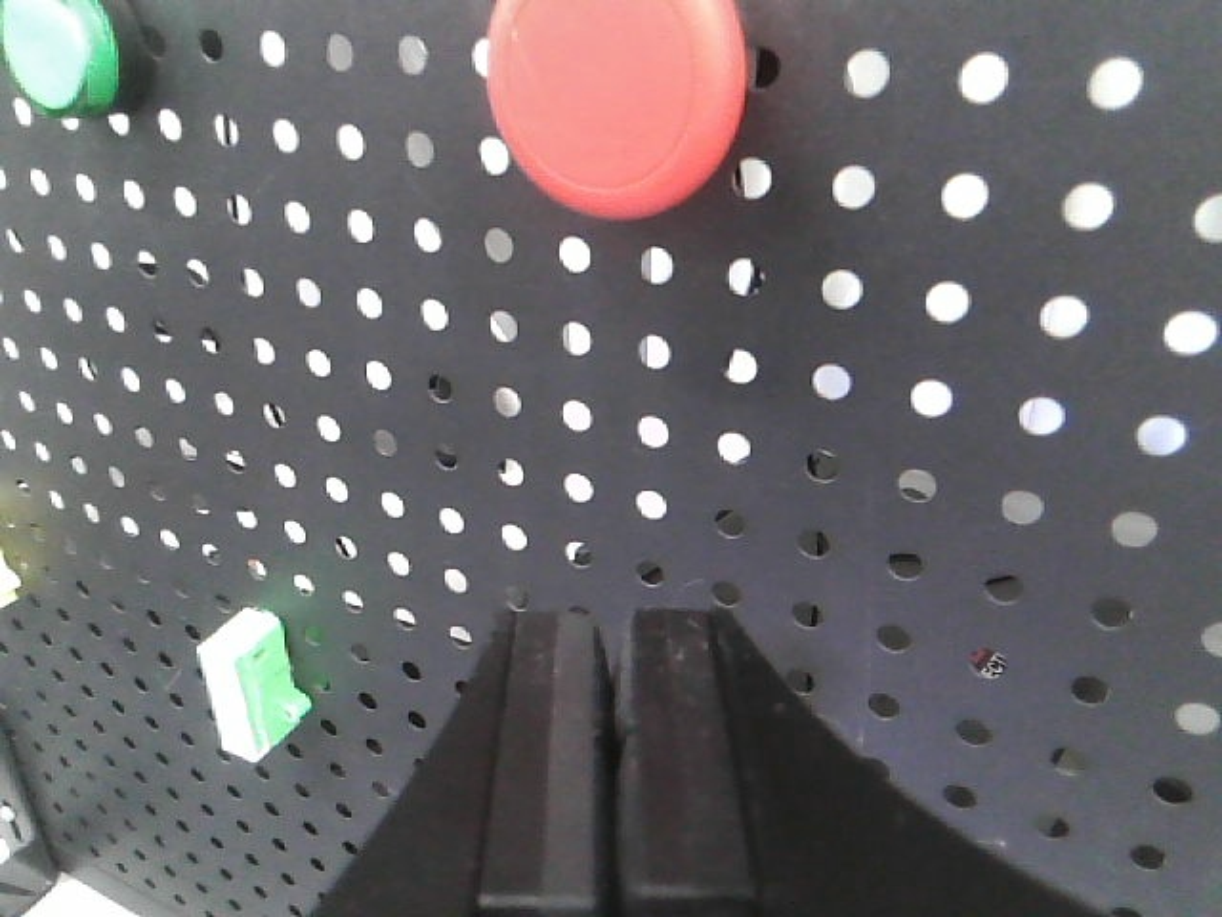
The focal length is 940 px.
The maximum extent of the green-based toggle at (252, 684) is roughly 38mm.
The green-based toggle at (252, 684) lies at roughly 251mm from the camera.
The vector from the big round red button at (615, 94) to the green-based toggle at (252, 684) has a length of 186mm.
